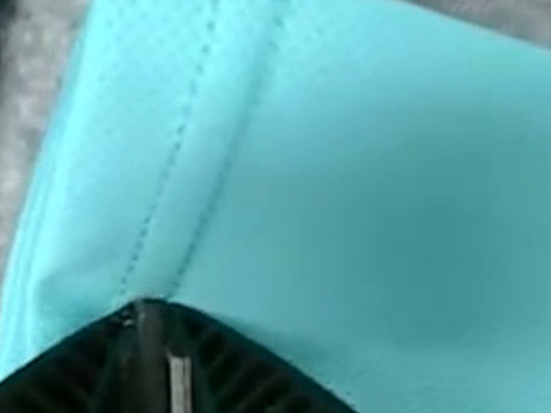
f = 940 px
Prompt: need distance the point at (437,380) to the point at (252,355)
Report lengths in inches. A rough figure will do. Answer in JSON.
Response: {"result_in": 1}

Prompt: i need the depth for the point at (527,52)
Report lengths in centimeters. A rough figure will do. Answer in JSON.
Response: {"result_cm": 12}

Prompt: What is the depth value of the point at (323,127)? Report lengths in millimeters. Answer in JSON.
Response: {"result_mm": 118}

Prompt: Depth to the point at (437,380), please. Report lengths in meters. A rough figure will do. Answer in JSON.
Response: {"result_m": 0.13}

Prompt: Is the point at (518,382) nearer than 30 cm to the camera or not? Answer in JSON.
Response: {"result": true}

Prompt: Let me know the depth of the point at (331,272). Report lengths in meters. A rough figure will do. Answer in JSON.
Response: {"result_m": 0.13}

